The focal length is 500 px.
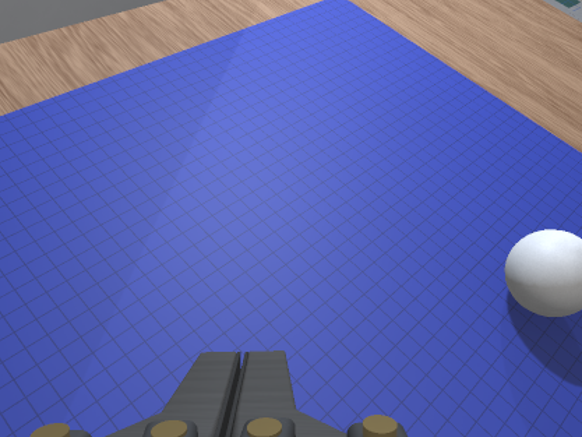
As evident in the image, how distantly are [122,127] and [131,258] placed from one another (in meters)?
0.092

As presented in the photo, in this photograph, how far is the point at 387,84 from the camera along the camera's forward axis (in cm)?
35.7

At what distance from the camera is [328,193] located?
11.13 inches

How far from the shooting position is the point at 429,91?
359mm

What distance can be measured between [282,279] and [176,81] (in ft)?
0.524

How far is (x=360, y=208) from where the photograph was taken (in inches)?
10.98

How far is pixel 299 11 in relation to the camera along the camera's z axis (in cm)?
40.2

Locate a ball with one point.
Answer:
[553,272]

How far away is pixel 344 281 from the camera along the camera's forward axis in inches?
9.72

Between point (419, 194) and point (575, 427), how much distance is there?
141 millimetres

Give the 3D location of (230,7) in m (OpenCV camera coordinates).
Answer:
(-0.046, -0.164, 0.396)

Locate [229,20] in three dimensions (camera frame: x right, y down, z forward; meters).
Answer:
(-0.046, -0.150, 0.384)

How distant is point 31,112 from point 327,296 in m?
0.198

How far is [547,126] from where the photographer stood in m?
0.358

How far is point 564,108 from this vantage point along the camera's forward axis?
0.375 metres
